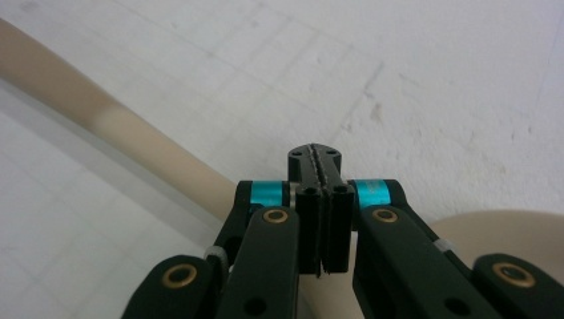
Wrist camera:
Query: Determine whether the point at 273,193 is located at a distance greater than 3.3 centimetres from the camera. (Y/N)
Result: Y
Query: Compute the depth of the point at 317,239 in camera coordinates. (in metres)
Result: 0.07 metres
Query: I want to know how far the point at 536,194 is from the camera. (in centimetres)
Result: 12 centimetres
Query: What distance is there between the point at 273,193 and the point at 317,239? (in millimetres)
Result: 17 millimetres
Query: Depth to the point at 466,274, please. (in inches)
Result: 2 inches
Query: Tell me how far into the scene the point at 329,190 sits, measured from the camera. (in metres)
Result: 0.08 metres
